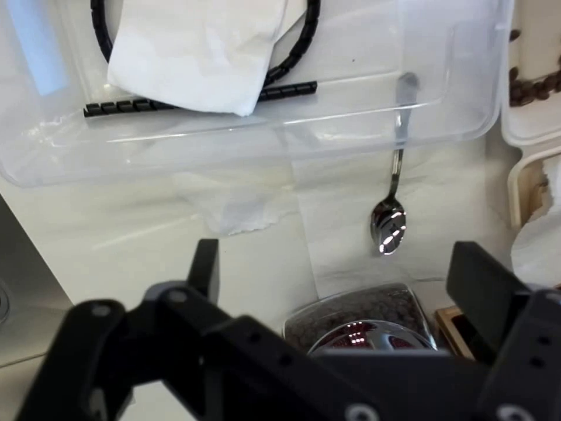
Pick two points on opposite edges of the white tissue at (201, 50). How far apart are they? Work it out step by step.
Actual size ≈ 12.4 cm
Edges: (116, 40), (269, 58)
Size in pixels = √((269 − 116)² + (58 − 40)²) = 154 px
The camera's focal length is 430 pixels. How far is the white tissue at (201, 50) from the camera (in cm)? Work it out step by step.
Depth = focal length × actual size / size in pixels = 430 × 12.4 / 154 = 34.6 cm
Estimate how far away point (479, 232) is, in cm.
43.6
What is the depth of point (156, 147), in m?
0.396
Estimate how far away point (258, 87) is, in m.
0.348
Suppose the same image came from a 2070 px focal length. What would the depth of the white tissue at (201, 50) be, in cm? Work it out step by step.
Depth = focal length × actual size / size in pixels = 2070 × 12.4 / 154 = 166.7 cm
